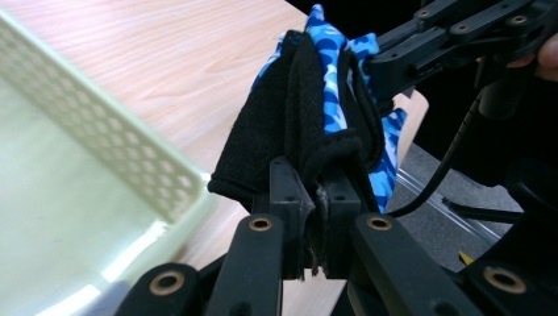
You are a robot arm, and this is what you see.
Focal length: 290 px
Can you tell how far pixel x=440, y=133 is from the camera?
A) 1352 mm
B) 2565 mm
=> A) 1352 mm
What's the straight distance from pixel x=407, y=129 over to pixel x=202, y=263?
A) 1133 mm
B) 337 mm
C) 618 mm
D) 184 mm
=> B) 337 mm
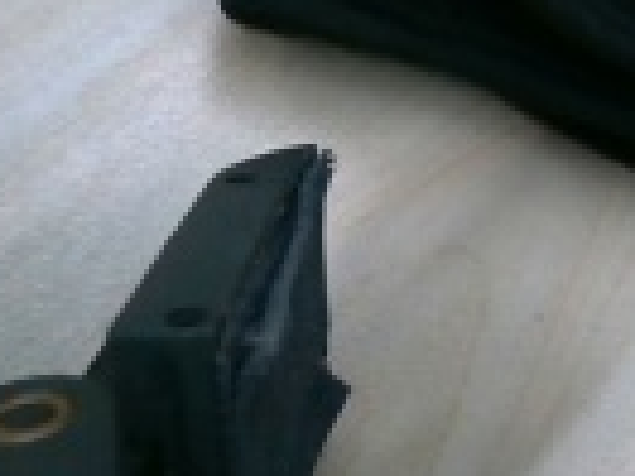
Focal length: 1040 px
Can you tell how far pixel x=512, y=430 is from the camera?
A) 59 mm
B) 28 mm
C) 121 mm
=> C) 121 mm
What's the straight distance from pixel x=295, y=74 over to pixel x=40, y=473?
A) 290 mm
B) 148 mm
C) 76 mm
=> C) 76 mm
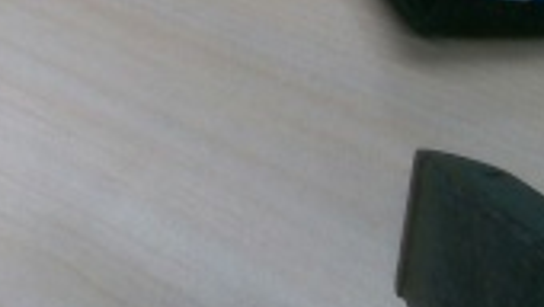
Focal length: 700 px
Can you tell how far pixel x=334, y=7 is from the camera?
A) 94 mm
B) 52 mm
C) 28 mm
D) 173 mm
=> D) 173 mm
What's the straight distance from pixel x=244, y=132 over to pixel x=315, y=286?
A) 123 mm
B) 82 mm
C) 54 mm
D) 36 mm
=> D) 36 mm
